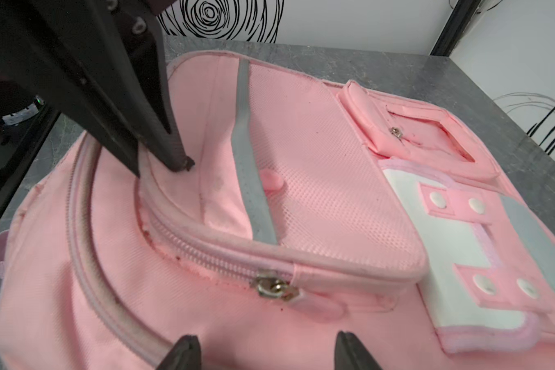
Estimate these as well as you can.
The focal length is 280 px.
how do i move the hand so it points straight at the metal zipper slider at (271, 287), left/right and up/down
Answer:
Right: 0.3 cm and up: 1.0 cm.
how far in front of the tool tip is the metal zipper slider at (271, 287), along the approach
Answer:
1.4 cm.
